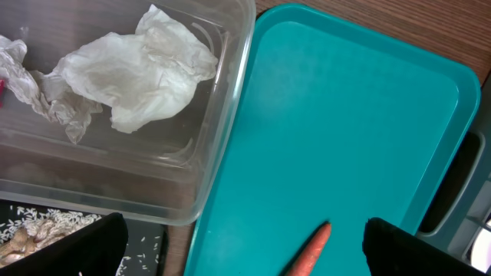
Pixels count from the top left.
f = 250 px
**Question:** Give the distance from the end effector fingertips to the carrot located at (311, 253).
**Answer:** Looks like 27.4 cm.

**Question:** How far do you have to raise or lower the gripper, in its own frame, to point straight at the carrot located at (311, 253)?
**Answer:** You'd move 20.8 cm down.

